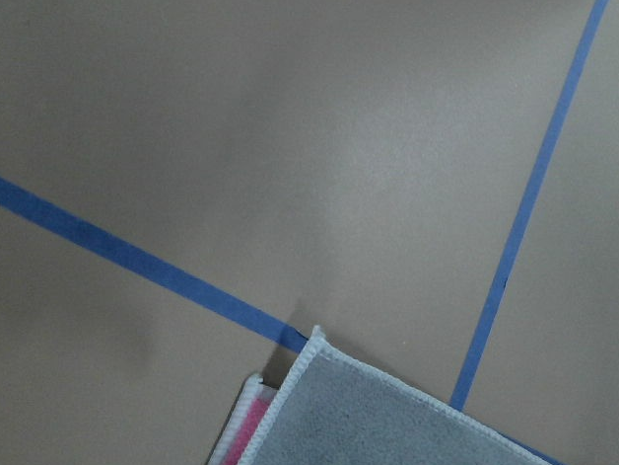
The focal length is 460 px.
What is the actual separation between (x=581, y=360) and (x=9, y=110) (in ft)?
1.099

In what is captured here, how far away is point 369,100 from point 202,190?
101 millimetres

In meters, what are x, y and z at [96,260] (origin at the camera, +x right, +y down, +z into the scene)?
(-0.089, 0.012, 0.192)

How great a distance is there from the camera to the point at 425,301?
24.8cm

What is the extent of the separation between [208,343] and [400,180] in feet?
0.425

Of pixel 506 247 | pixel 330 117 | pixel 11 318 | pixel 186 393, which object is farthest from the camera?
pixel 506 247

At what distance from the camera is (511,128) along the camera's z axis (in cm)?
27.8

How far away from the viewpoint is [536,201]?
0.926 ft

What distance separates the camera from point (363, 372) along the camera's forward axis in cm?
22.9

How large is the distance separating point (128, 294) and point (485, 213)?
0.647ft

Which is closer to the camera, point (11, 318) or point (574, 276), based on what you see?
point (11, 318)

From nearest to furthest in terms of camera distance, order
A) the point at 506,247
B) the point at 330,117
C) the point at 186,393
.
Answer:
the point at 186,393 < the point at 330,117 < the point at 506,247

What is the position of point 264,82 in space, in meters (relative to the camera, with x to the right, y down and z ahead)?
(-0.022, -0.073, 0.224)

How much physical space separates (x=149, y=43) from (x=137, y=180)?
0.204 ft

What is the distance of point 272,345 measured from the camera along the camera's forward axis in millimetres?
216

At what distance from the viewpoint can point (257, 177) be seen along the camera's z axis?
0.719 feet

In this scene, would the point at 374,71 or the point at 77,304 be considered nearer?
the point at 77,304

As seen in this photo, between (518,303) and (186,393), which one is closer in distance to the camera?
(186,393)

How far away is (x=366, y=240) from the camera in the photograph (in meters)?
0.238

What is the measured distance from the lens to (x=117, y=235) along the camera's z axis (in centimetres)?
19.5

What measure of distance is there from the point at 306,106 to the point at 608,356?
25.1 cm

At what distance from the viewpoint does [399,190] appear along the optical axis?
247 millimetres

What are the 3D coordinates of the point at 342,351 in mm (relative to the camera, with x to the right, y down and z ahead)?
(16, 60, 228)
